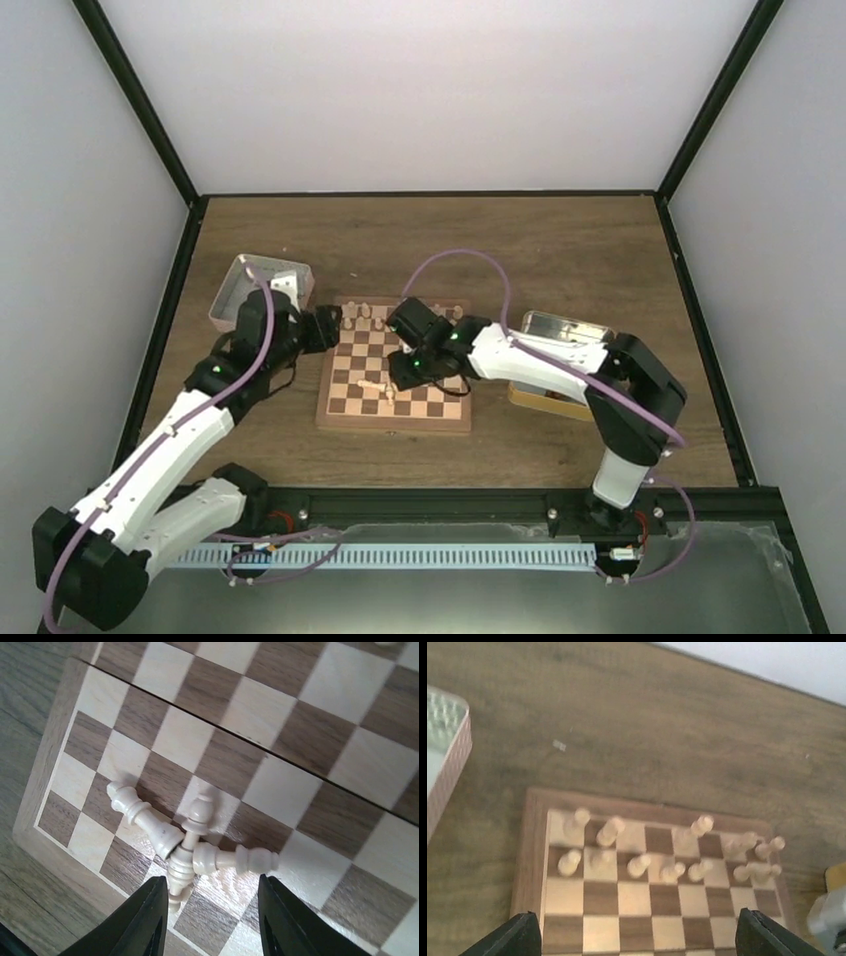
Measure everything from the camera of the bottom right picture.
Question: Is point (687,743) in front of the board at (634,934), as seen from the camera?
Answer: No.

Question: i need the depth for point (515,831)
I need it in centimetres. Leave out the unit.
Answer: 29.0

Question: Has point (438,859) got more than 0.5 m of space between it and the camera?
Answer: No.

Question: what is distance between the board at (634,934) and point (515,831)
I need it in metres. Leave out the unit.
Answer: 0.141

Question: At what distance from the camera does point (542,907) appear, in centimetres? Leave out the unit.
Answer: 24.3

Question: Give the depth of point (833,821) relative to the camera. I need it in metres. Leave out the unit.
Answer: 0.487

